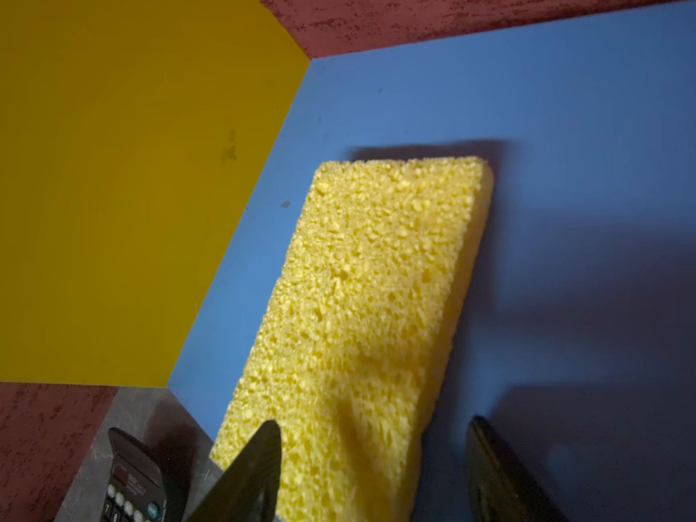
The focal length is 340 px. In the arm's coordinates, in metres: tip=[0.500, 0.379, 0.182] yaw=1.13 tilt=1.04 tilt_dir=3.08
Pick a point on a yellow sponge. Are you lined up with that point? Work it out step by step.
Yellow sponge: at (346, 365)
Going straight down, the gripper lands at: (373, 439)
Error right in the picture ≈ -0.009 m
Error up in the picture ≈ 0.020 m
Picture right, in the arm's axes = (cos(yaw), sin(yaw)) = (cos(1.13), sin(1.13)) = (0.427, 0.904)
Picture up, in the arm's axes = (-sin(yaw), cos(yaw)) = (-0.904, 0.427)
Move = error right × picture right + error up × picture up = -0.009 × (0.427, 0.904) + 0.020 × (-0.904, 0.427) = (-0.022, 0.000) m
New position = tip + move = (0.500, 0.379) + (-0.022, 0.000) = (0.478, 0.379) m
Distance to move = √((-0.022)² + 0.000²) = 0.022 m
Lined up (within 0.02 m)? 0.022 ≥ 0.02, so no
